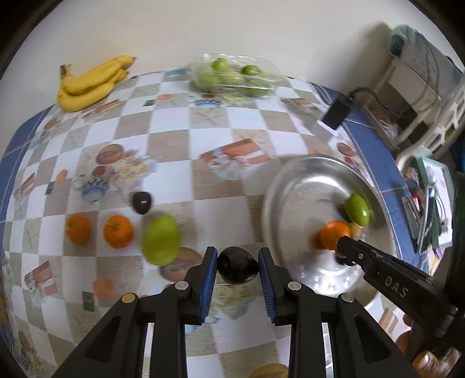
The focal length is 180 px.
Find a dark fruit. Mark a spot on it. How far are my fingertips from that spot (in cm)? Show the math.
Where the fingertips would meet: at (235, 251), depth: about 13.1 cm
Dark fruit: at (236, 265), depth: about 10.8 cm
Ahead = object depth - fingertip depth = 10.8 - 13.1 = -2.3 cm
Right of the fingertips: about 0.1 cm
Down from the fingertips: about 0.4 cm
Total distance = sqrt(ahead^2 + right^2 + down^2) = sqrt((-2.3)^2 + 0.1^2 + 0.4^2) = 2.3 cm
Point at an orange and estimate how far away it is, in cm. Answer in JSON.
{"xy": [333, 230], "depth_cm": 19.4}
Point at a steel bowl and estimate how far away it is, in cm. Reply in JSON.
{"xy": [307, 196], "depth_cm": 24.2}
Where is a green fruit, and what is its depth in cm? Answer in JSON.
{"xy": [356, 208], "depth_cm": 21.9}
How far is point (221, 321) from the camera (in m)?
0.16
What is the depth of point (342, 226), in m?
0.19
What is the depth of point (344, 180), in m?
0.26
